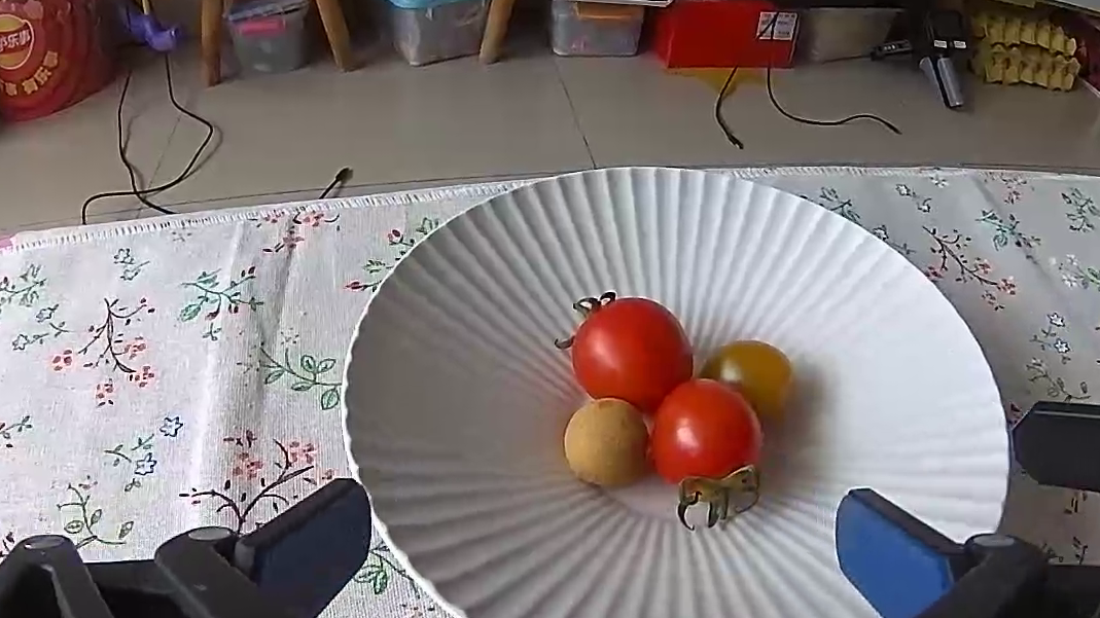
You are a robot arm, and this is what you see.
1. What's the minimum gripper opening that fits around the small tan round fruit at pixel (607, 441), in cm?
Around 2.5 centimetres, I'd say.
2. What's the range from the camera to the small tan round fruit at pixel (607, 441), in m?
I'd say 0.227 metres.
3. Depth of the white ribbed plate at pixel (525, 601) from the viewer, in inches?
Depth: 7.1 inches.
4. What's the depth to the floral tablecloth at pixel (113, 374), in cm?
Somewhere near 25.3 centimetres.
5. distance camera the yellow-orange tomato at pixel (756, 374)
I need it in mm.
The camera is 245 millimetres from the yellow-orange tomato at pixel (756, 374).
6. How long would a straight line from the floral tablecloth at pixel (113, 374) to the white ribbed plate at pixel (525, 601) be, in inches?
Roughly 7.5 inches in a straight line.
